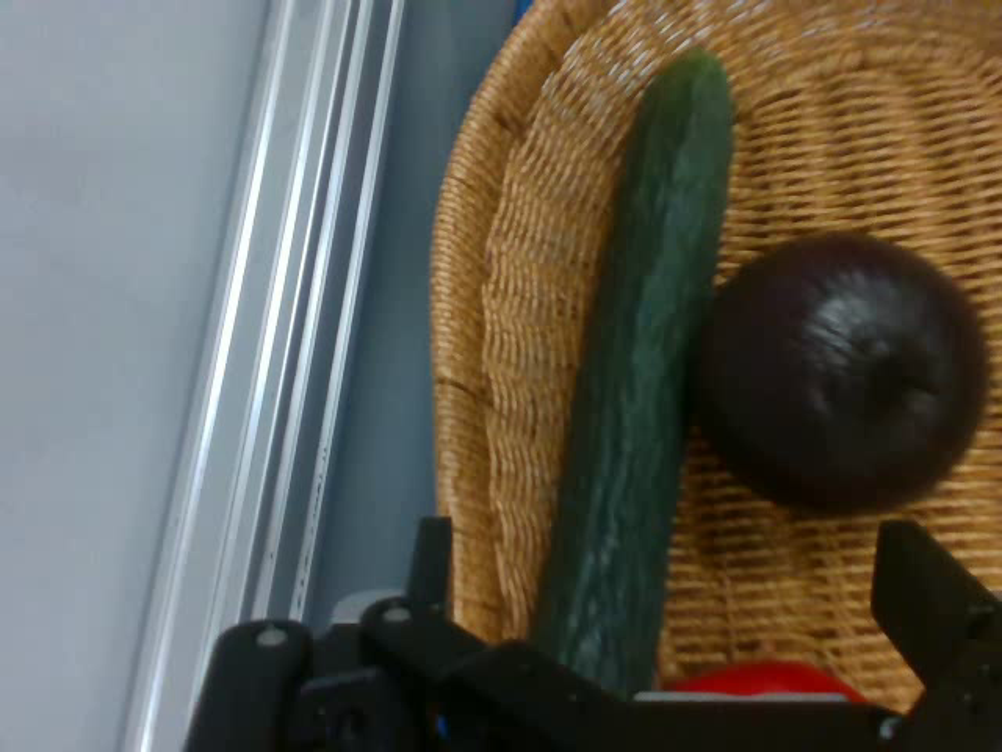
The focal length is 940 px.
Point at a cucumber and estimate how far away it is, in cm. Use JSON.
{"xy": [642, 376], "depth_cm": 28.8}
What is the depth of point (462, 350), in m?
0.30
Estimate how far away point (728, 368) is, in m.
0.27
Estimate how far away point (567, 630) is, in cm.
26.1
